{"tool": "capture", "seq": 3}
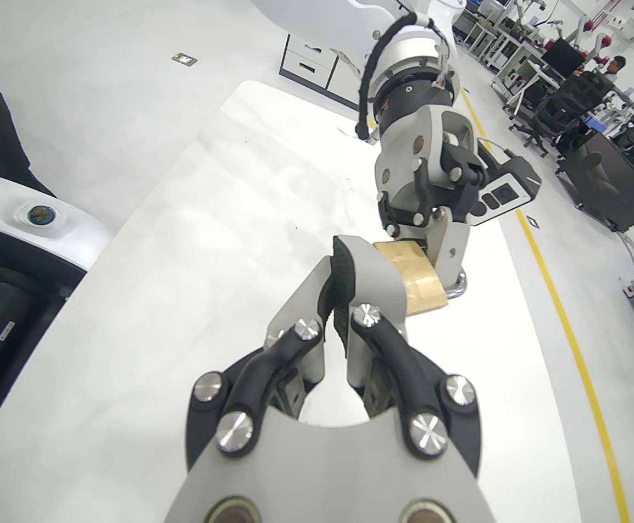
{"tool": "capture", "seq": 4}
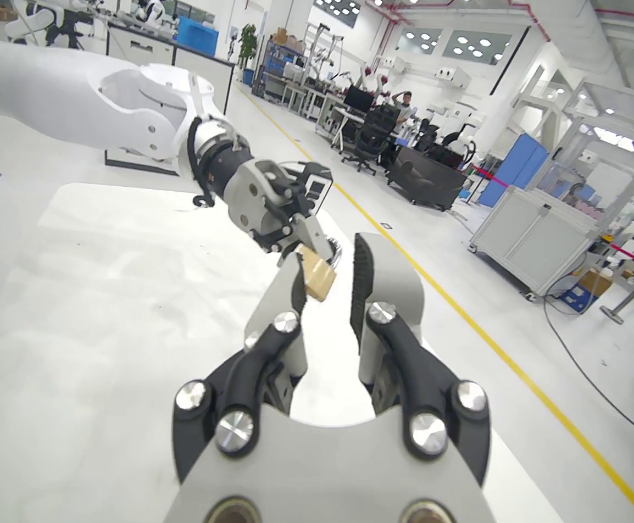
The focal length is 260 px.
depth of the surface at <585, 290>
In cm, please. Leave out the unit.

275.5

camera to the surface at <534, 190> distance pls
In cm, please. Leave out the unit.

260.8

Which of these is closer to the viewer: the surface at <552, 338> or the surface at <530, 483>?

surface at <530, 483>

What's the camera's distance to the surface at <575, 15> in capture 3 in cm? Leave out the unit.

407.8

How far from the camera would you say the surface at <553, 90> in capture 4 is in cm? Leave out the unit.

538.1

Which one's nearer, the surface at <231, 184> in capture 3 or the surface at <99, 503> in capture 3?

surface at <99, 503> in capture 3

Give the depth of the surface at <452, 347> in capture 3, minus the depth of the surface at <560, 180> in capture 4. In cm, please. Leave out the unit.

-212.4

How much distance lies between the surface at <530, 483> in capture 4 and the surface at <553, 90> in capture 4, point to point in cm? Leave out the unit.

847.6

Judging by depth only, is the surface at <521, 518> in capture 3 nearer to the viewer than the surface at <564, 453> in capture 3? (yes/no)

yes

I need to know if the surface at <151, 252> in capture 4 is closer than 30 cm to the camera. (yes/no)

no

